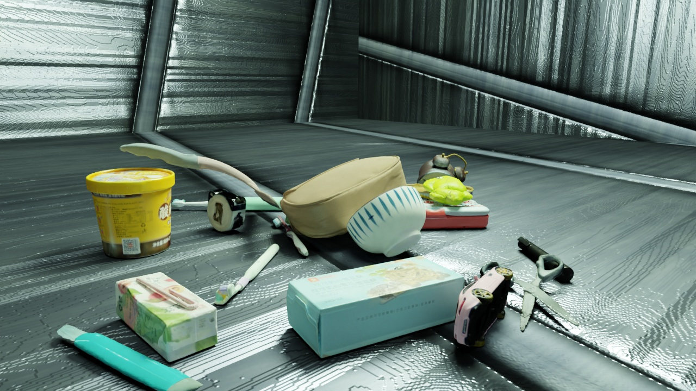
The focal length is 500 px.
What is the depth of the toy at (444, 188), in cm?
89.0
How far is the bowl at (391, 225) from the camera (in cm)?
71.3
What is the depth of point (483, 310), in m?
0.487
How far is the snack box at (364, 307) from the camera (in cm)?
51.3
